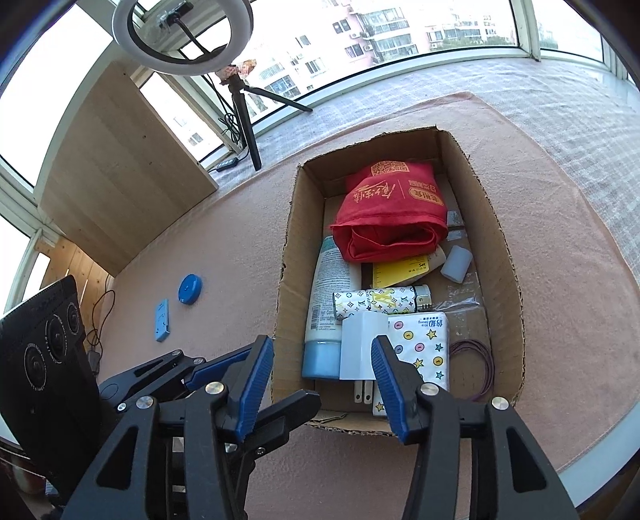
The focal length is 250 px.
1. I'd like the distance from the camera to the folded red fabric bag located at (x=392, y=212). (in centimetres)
Around 19.1 cm
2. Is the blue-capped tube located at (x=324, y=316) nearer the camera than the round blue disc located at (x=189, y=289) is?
Yes
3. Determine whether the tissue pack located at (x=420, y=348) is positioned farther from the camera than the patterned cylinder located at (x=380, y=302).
No
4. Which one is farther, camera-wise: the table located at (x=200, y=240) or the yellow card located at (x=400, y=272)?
The table
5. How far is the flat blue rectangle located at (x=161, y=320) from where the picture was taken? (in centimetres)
Around 36.7 cm
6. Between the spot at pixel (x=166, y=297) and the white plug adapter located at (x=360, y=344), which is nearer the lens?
The white plug adapter located at (x=360, y=344)
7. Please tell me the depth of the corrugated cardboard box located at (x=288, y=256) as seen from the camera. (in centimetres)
Around 21.6 cm
